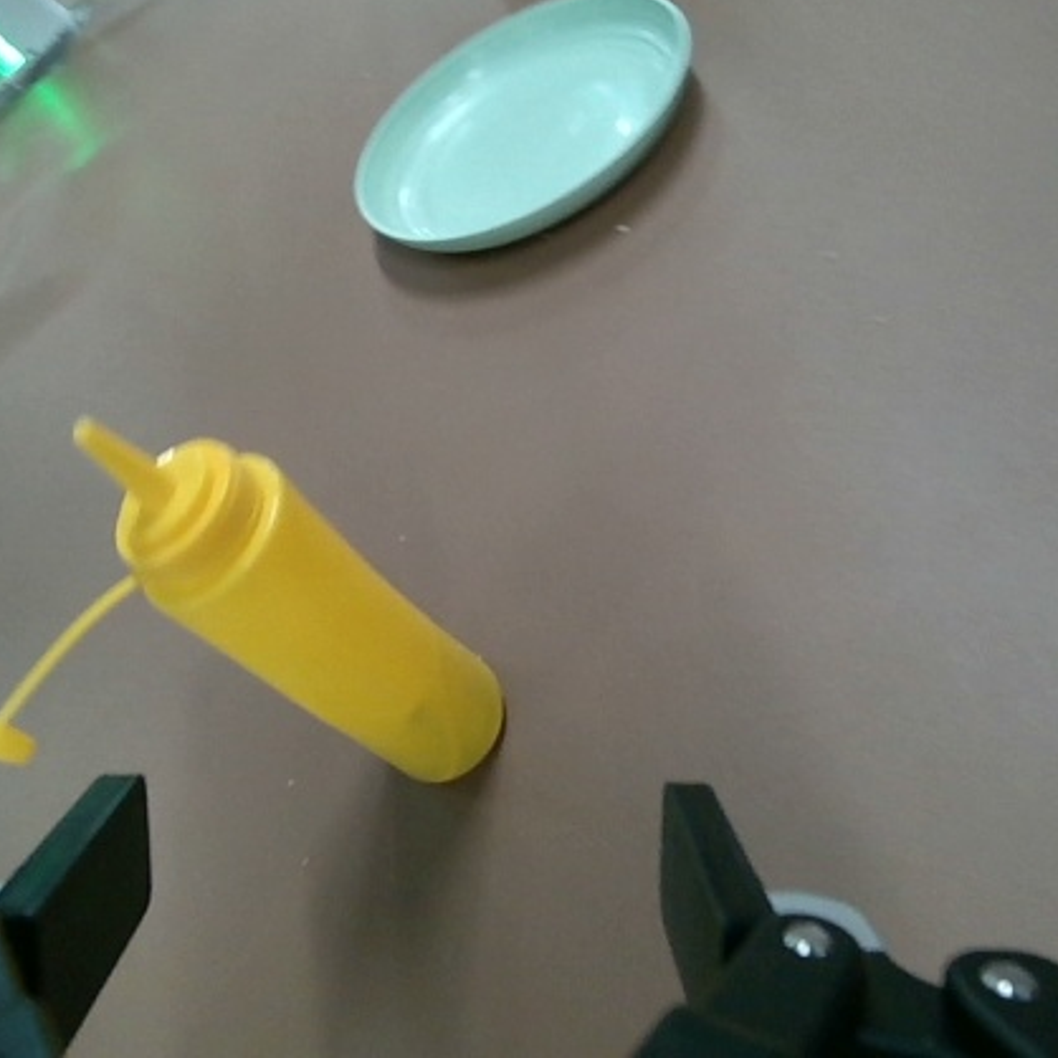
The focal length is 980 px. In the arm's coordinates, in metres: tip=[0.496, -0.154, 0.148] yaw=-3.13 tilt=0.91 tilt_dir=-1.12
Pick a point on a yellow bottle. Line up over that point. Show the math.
Yellow bottle: at (320, 616)
Where the gripper would land: (697, 970)
Gap right in the image: about -0.062 m
Gap up in the image: about 0.079 m
Image right, in the arm's axes = (cos(yaw), sin(yaw)) = (cos(-3.13), sin(-3.13)) = (-1.000, -0.012)
Image up, in the arm's axes = (-sin(yaw), cos(yaw)) = (0.012, -1.000)
Move = gap right * image right + gap up * image up = -0.062 * (-1.000, -0.012) + 0.079 * (0.012, -1.000) = (0.063, -0.078) m
Target = tip + move = (0.496, -0.154) + (0.063, -0.078) = (0.559, -0.232) m
Length of the move = sqrt(0.063^2 + (-0.078)^2) = 0.100 m
Lined up to begin with (within 0.02 m)? 0.100 >= 0.02, so no
